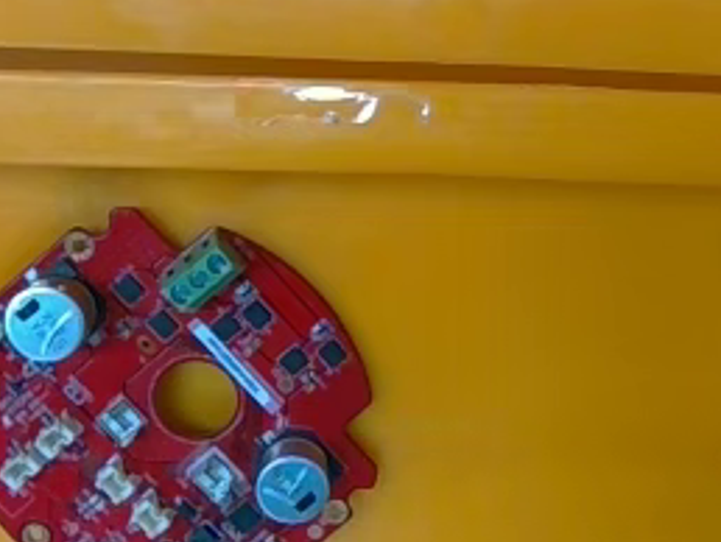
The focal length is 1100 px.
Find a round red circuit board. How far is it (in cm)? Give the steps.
Location: (88, 467)
Edge pixels: (14, 537), (311, 291)
Size in the image = √((311 − 14)² + (537 − 291)²) = 386 px
True size ≈ 9.1 cm
Depth = focal length × true size / size in the image = 1100 × 9.1 / 386 = 25.9 cm
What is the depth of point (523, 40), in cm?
17.3
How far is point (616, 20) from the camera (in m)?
0.17
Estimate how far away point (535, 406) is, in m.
0.26
